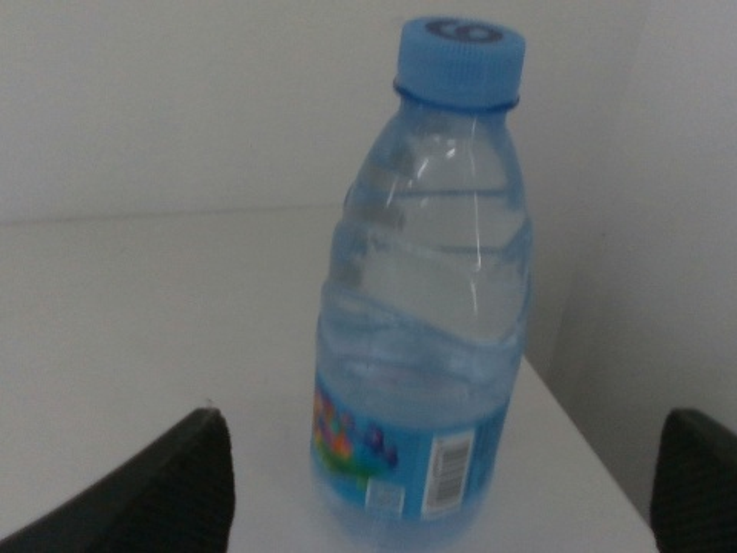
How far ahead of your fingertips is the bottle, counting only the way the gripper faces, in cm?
~7.1 centimeters.
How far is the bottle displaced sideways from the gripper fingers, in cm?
Left 0.2 centimeters.
